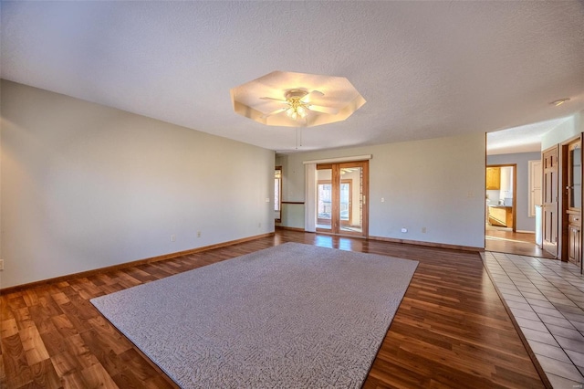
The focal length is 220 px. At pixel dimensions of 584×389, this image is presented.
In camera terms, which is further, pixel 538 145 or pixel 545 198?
pixel 538 145

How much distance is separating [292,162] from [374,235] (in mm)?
3423

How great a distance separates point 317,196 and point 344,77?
4.71 meters

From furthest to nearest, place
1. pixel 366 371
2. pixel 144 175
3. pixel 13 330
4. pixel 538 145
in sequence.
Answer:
pixel 538 145 > pixel 144 175 > pixel 13 330 > pixel 366 371

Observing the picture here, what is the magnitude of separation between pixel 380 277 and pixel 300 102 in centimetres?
270

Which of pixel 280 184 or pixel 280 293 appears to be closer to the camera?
pixel 280 293

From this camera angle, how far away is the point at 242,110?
3.66 metres

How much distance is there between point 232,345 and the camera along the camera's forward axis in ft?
5.44

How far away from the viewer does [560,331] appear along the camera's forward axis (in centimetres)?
189

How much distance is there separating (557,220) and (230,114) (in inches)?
241

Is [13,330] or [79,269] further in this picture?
[79,269]

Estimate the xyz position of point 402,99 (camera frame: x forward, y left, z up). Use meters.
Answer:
(2.99, -1.49, 1.28)

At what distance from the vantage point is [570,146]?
384cm

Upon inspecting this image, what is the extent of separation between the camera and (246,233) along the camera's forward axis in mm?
5746

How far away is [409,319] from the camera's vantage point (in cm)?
206

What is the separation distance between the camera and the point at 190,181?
4.43 m

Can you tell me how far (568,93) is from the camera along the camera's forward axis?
2.75 m

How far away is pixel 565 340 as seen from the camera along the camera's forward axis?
1768mm

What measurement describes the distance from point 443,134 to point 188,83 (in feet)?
16.2

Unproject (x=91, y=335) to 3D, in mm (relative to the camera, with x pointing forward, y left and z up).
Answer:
(1809, 1625, -1144)

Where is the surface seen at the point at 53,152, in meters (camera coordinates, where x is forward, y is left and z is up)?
(2.86, 3.06, 0.54)

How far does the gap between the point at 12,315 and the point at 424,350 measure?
3623mm

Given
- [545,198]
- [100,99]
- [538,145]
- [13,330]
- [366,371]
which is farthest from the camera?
[538,145]
